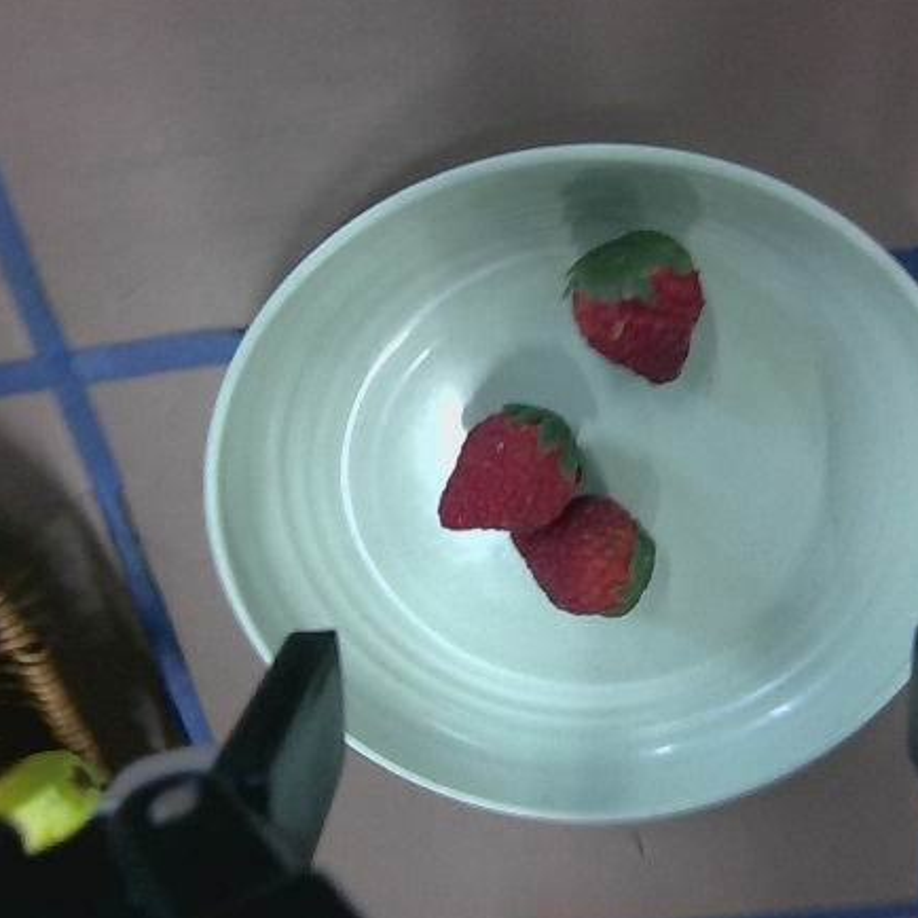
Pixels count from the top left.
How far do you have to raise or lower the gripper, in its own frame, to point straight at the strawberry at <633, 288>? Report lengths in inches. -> The TCP, moving up or down in the end effector's frame to center on the strawberry at <633, 288>, needs to go 2 inches up.
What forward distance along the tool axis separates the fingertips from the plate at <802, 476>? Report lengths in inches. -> The plate is 4 inches ahead.
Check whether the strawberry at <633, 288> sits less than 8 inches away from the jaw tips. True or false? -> true
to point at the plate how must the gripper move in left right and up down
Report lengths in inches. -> Shift 2 inches to the right and 0 inches up.
